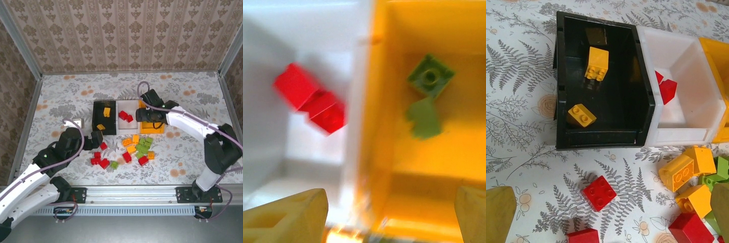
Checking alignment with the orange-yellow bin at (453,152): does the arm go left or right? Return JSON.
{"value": "right"}

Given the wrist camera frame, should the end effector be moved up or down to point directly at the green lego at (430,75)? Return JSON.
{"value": "up"}

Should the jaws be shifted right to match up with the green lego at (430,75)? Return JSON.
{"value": true}

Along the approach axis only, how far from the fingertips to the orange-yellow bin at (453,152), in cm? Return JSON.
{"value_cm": 8.7}

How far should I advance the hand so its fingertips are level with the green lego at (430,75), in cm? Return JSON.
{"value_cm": 10.6}

